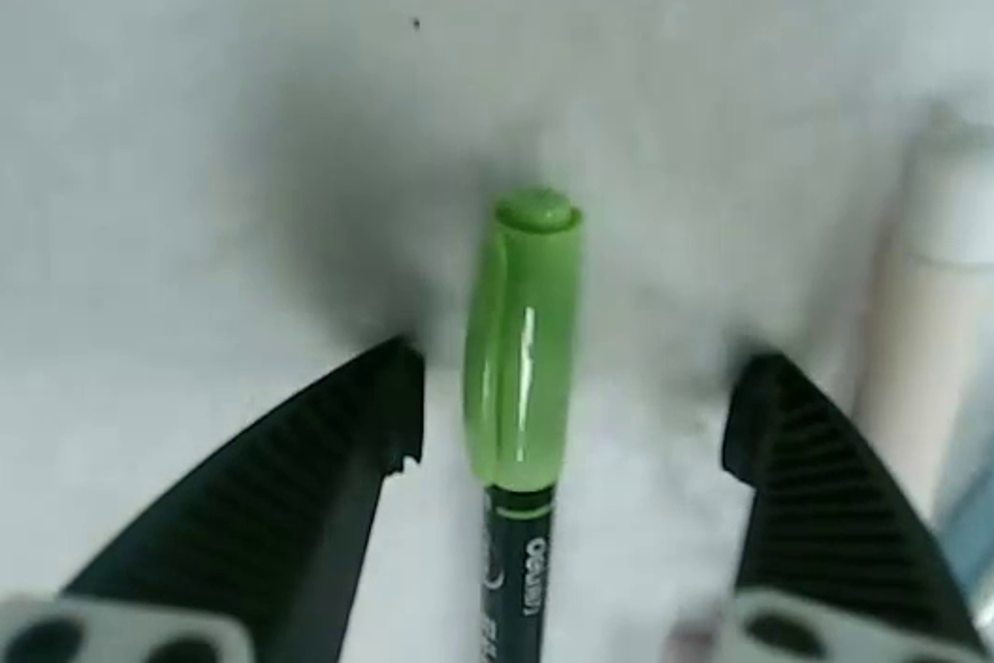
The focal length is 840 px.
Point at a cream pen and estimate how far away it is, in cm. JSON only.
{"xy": [942, 292], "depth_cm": 12.7}
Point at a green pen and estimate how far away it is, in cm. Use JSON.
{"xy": [520, 349], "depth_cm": 12.3}
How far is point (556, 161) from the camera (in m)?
0.124
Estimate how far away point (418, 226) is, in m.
0.129
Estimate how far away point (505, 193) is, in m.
0.126
